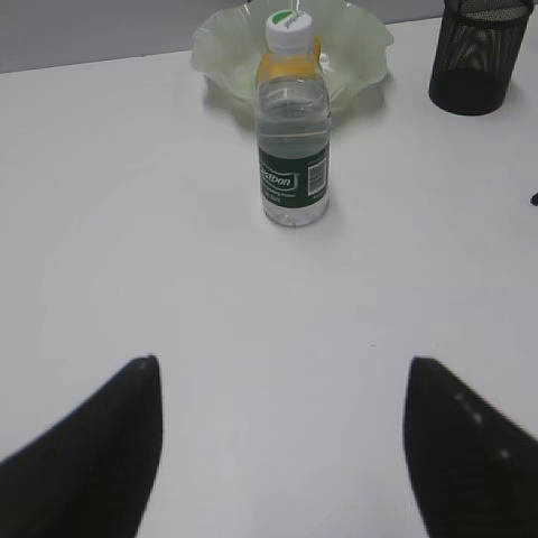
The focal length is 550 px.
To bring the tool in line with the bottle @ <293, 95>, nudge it right.
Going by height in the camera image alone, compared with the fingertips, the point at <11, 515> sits lower.
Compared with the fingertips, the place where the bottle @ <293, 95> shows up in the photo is higher.
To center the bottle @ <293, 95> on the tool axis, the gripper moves 1 cm right and 3 cm up.
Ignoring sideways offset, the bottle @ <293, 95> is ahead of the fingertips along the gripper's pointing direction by 31 cm.
